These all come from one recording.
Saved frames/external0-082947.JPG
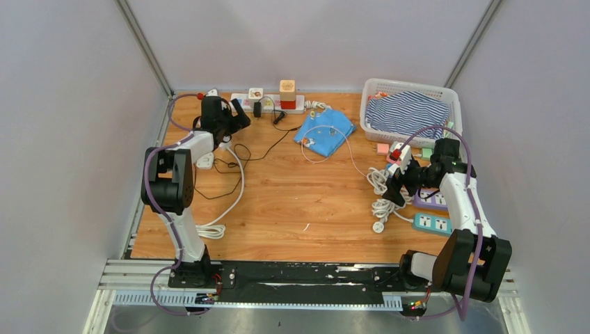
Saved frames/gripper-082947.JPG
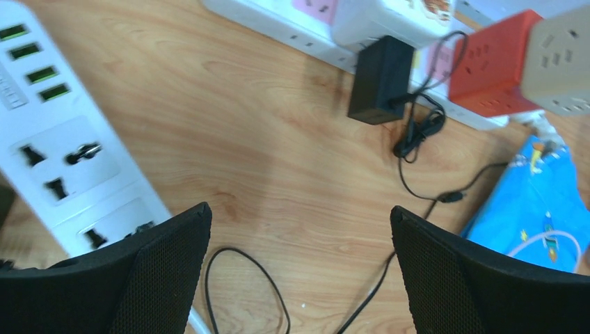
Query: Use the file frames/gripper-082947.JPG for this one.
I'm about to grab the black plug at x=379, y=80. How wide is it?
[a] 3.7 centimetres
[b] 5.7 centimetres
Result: a
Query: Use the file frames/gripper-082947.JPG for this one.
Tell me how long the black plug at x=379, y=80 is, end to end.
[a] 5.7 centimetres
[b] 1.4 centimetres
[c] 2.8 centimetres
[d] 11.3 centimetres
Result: a
